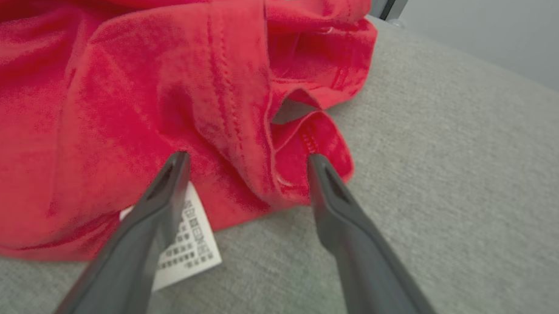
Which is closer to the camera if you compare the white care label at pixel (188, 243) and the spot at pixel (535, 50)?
The closer one is the white care label at pixel (188, 243).
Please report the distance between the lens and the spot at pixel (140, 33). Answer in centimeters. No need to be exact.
About 10 centimeters.
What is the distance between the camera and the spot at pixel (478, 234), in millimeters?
Approximately 135 millimeters.
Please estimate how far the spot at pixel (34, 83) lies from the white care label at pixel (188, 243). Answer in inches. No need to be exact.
Best guess: 4 inches.
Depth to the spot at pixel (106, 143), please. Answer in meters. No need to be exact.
It's 0.10 meters away.
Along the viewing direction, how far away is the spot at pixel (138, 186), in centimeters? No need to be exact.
I'd say 10 centimeters.
